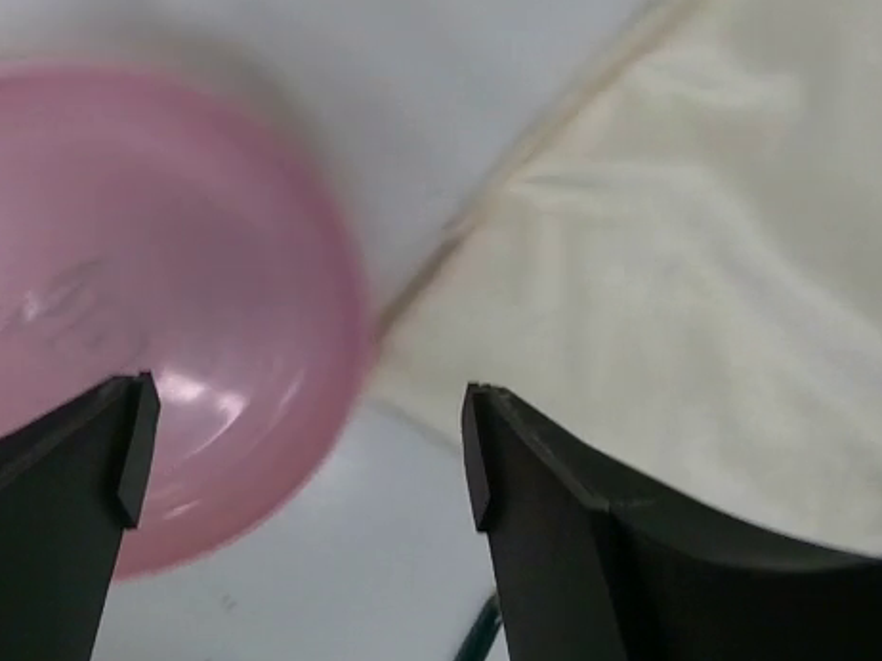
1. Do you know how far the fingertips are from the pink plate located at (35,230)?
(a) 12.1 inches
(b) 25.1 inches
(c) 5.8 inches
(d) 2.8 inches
c
